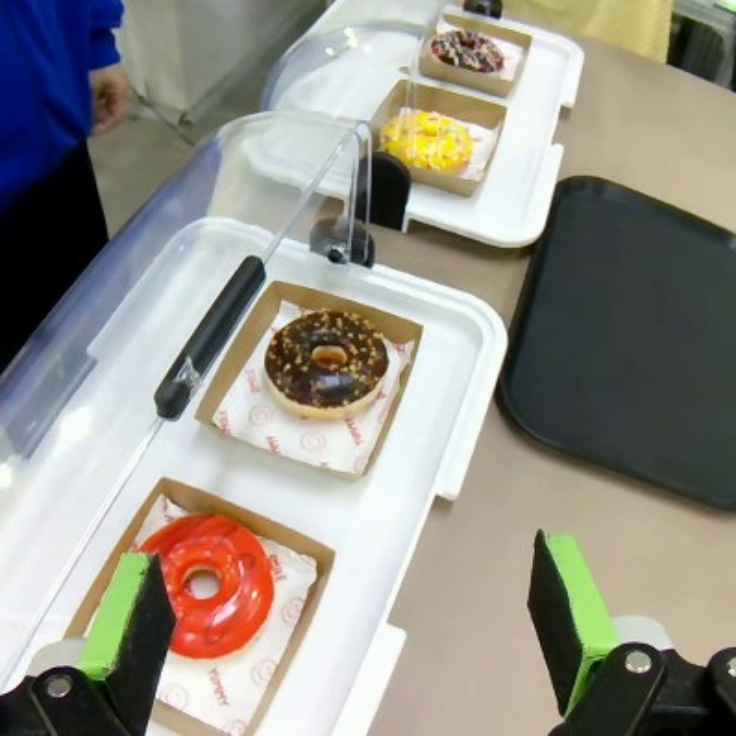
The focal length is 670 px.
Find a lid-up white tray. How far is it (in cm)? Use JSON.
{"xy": [505, 213], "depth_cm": 63.3}
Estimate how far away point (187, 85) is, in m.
1.83
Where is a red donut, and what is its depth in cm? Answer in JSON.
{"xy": [200, 542], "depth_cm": 41.1}
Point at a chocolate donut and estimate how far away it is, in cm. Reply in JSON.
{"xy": [328, 357], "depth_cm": 50.8}
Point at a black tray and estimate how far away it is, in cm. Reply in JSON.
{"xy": [640, 370], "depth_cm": 53.3}
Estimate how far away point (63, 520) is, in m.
0.46
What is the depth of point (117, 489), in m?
0.47
